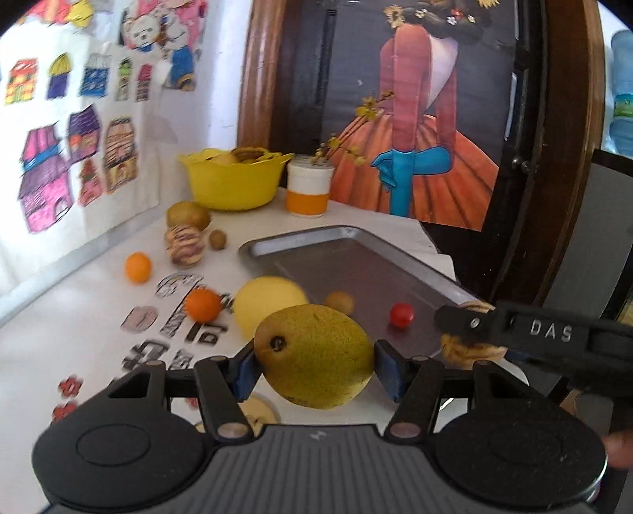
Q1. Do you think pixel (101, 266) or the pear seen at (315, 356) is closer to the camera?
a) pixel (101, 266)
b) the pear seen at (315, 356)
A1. b)

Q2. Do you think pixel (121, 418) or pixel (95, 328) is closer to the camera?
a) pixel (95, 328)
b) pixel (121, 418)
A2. b)

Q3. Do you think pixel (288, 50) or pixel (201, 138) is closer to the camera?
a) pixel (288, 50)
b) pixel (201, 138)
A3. b)

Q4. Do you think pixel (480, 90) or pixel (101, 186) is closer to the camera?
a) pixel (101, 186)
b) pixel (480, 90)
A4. a)

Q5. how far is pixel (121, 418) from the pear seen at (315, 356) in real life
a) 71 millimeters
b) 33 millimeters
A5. a)

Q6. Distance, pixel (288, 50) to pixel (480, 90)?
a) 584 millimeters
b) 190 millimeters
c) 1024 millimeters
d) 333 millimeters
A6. a)

